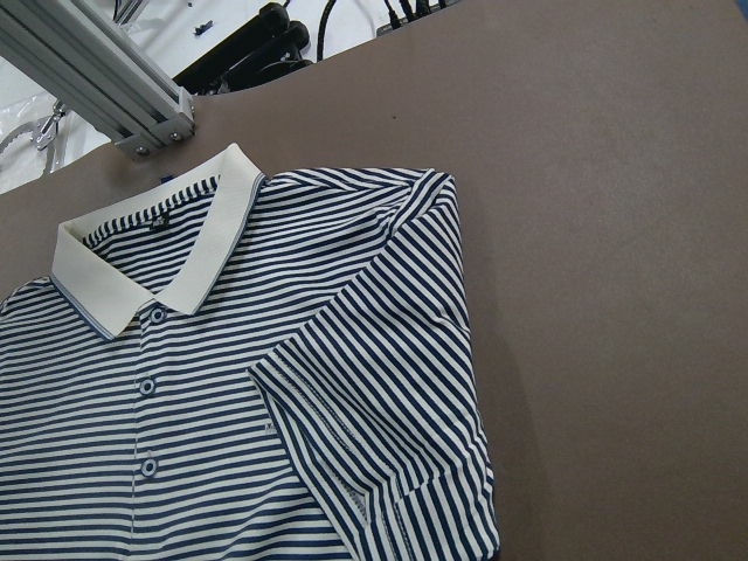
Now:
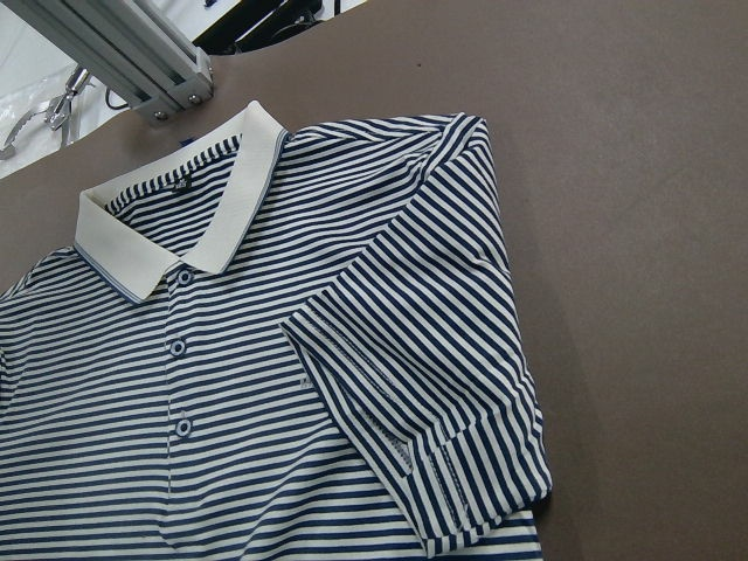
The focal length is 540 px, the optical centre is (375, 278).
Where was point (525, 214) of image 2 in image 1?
[487, 272]
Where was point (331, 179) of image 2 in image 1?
[304, 225]
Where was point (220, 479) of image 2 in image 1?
[182, 522]
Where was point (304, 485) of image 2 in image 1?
[263, 533]
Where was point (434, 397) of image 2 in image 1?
[391, 452]
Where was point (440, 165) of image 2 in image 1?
[407, 221]
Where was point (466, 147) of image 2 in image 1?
[434, 205]
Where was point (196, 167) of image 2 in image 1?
[174, 206]
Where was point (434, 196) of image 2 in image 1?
[399, 252]
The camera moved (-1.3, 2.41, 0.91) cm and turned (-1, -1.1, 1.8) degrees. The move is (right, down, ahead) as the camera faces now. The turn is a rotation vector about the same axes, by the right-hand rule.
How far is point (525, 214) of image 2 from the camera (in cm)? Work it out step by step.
Same point in image 1: (487, 272)
Lens distortion: small
Corrected for the turn = (487, 272) rotated by (1, 1.1, -1.8) degrees = (498, 259)
Parallax in y = 259 - 214 = 45 px
Pixels from centre = 259 - 278 = -19 px
Depth = (focal length × move down - pixels from centre × move ahead) / parallax = (540 × 2.41 - (-19) × 0.91) / 45 = (1301.4 - (-17.29)) / 45 = 1318.69 / 45 = 29.3 cm
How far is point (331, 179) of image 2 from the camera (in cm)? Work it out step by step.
Same point in image 1: (304, 225)
Lens distortion: small
Corrected for the turn = (304, 225) rotated by (1, 1.1, -1.8) degrees = (313, 218)
Parallax in y = 218 - 179 = 39 px
Pixels from centre = 218 - 278 = -60 px
Depth = (focal length × move down - pixels from centre × move ahead) / parallax = (540 × 2.41 - (-60) × 0.91) / 39 = (1301.4 - (-54.6)) / 39 = 1356 / 39 = 34.8 cm
